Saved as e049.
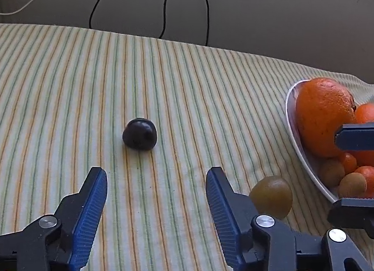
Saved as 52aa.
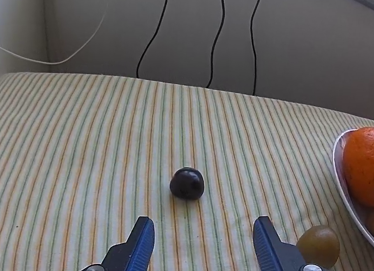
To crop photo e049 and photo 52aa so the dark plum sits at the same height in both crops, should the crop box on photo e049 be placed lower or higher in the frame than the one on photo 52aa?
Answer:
higher
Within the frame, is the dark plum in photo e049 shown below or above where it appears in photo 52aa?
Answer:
above
